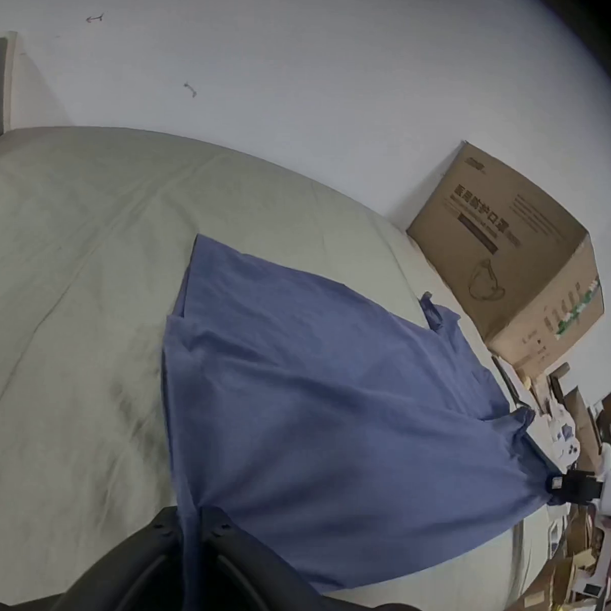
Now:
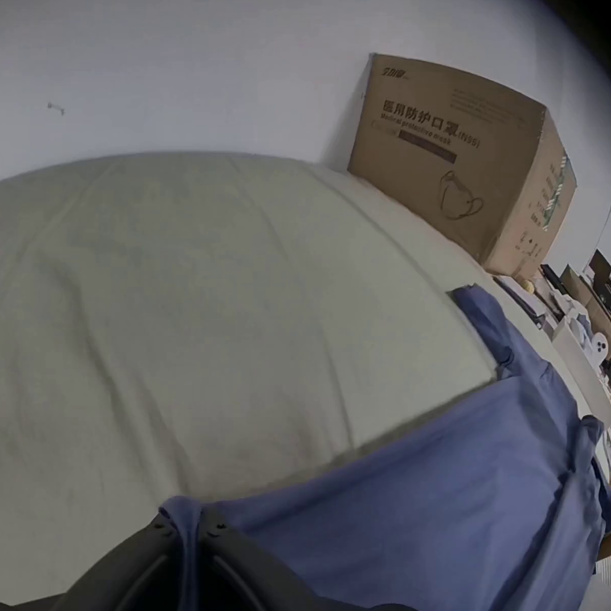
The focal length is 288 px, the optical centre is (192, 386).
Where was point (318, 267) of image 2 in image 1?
[343, 279]
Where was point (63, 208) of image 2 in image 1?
[181, 174]
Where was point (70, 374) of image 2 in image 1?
[184, 267]
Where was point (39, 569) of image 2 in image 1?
[141, 343]
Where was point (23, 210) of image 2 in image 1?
[148, 162]
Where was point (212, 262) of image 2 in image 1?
[277, 248]
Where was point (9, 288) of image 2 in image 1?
[144, 210]
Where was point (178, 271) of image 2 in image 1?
[256, 245]
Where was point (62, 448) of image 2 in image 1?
[173, 296]
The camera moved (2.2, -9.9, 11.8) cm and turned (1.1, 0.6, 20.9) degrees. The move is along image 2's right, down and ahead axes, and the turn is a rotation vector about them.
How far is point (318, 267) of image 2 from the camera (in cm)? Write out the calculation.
Match in image 1: (343, 279)
Lens distortion: too large to triangulate
Estimated depth ≈ 25.7 cm
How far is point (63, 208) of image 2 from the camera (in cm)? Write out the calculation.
Match in image 1: (181, 174)
Lens distortion: too large to triangulate
Estimated depth ≈ 33.7 cm
